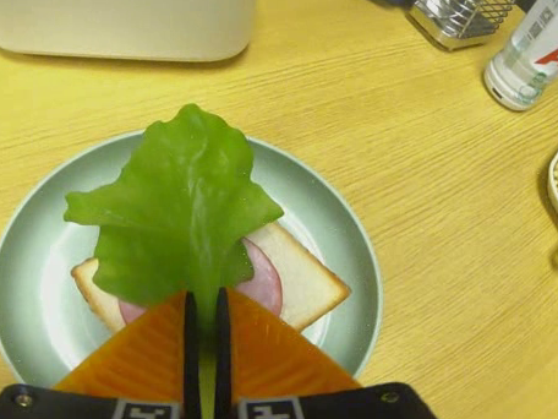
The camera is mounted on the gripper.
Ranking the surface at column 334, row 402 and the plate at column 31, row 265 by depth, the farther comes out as the plate at column 31, row 265.
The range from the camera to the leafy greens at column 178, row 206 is 152 mm.
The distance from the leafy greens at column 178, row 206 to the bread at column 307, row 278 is 83 mm.
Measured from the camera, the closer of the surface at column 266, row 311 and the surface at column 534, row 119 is the surface at column 266, row 311.
